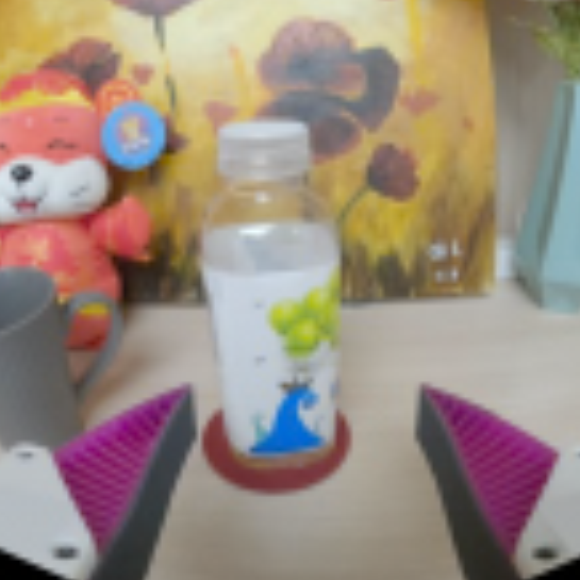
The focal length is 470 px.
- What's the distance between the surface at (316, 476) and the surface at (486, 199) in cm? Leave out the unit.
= 27.5
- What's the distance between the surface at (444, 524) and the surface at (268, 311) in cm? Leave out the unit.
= 14.6
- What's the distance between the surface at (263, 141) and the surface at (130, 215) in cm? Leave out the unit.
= 19.7
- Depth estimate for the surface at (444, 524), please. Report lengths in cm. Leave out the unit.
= 21.2
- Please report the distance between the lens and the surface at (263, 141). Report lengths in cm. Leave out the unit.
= 17.5
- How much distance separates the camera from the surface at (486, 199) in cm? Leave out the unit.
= 38.0
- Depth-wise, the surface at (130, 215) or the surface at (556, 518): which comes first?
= surface at (556, 518)
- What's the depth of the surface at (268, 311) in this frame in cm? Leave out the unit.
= 19.9
